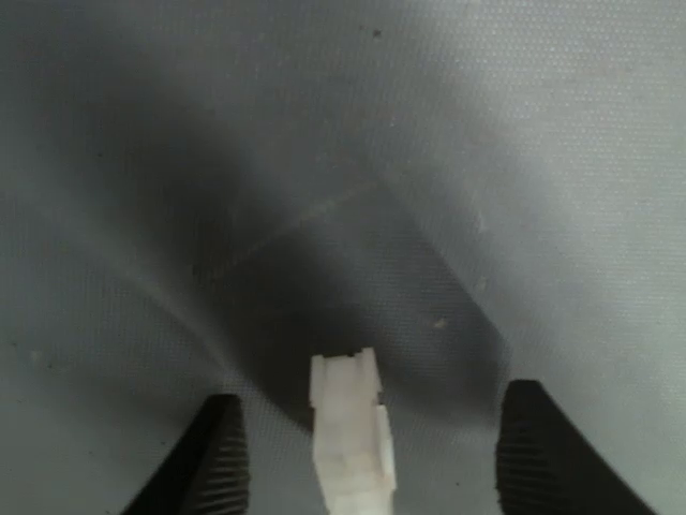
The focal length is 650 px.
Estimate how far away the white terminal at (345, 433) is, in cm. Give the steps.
Actual size ≈ 1.3 cm
Opposite edges: (313, 436), (391, 430)
Size in pixels = √((391 - 313)² + (436 - 430)²) = 78 px
Depth = focal length · actual size / size in pixels = 650 · 1.3 / 78 = 10.8 cm
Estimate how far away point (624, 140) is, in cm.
10.3
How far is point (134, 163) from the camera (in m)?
0.104
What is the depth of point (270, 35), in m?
0.095
